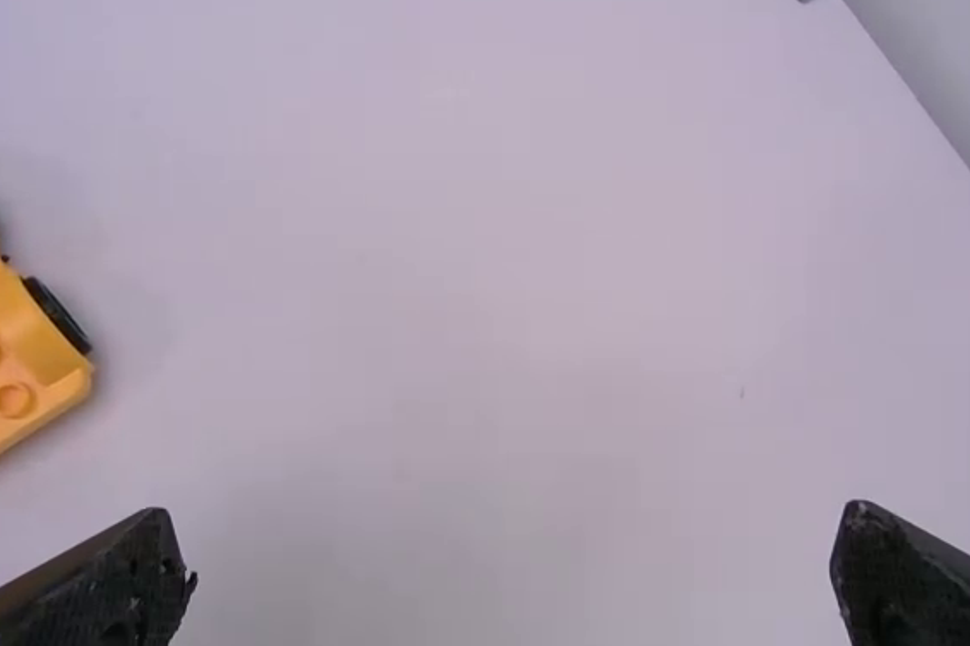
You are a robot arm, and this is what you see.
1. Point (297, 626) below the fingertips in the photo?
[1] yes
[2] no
[1] yes
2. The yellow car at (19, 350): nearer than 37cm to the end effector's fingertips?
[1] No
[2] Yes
[2] Yes
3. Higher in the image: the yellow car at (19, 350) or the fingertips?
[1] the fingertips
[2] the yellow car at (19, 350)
[2] the yellow car at (19, 350)
